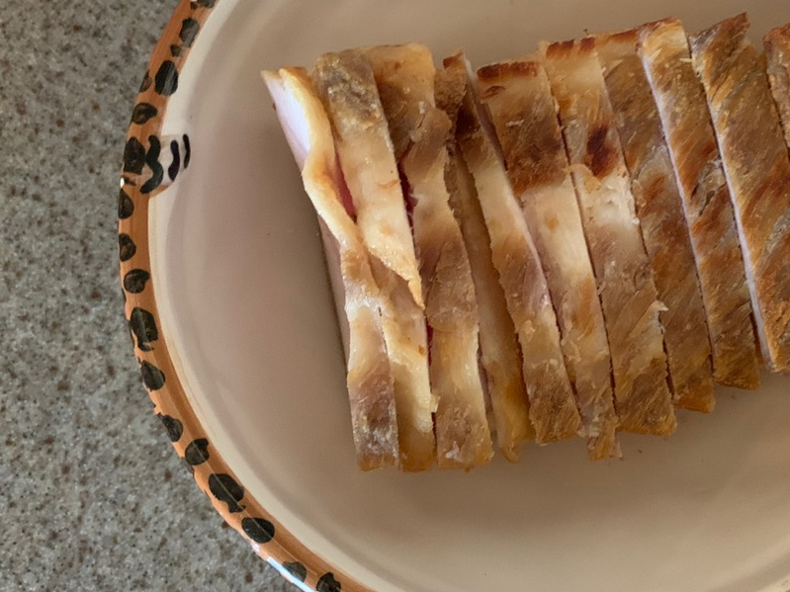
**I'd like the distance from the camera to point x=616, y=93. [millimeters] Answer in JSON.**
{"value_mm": 272}

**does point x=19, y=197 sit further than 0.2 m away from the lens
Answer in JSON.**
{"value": true}

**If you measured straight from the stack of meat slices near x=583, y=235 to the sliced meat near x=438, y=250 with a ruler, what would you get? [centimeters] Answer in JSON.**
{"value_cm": 3.6}

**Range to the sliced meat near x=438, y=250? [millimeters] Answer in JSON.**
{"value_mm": 258}

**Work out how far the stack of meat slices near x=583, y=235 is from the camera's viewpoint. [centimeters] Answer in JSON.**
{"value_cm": 26.6}

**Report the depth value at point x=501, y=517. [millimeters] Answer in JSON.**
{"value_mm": 286}

